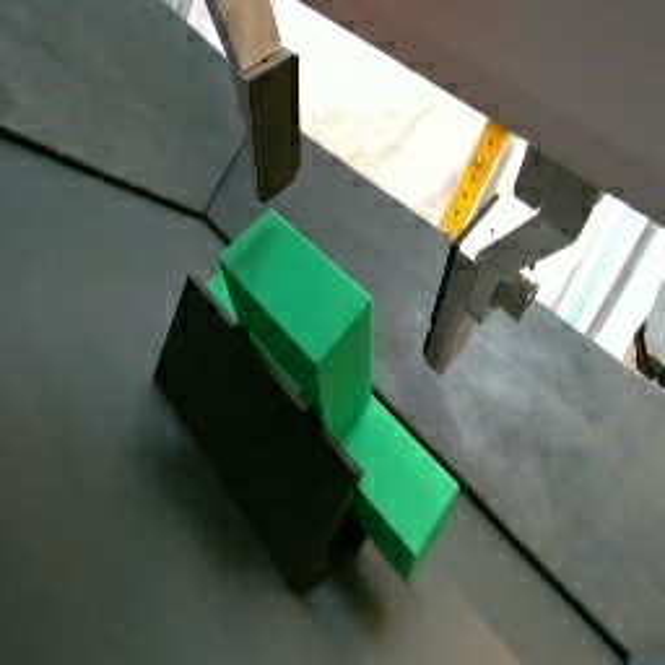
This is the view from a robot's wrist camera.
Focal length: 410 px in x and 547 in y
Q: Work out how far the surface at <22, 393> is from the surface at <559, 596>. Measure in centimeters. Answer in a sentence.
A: The distance is about 36.7 centimetres.
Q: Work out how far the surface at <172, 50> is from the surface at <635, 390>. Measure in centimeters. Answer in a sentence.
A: The distance is about 60.2 centimetres.
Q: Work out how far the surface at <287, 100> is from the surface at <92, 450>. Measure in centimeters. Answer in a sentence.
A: The distance is about 12.8 centimetres.
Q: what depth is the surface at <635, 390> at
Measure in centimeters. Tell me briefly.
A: Estimated at 39.5 centimetres.
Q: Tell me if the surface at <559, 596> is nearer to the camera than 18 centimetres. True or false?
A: False
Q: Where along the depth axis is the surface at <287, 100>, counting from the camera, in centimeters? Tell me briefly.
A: Around 14.5 centimetres.
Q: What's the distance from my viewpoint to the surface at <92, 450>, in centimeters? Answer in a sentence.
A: That's 16.2 centimetres.
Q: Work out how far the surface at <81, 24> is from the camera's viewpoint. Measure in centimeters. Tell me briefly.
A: 41.7 centimetres from the camera.
